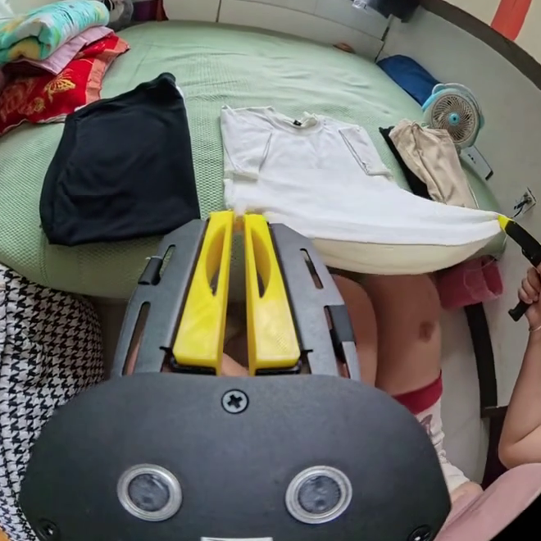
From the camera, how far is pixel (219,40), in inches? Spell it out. thirty-one inches
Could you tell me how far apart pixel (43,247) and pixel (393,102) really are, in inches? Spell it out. sixty inches
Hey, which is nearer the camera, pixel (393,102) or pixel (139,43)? pixel (139,43)
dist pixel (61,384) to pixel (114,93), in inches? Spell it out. thirty-four inches
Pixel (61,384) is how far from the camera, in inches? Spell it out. fifteen inches
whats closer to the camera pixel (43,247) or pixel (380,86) pixel (43,247)
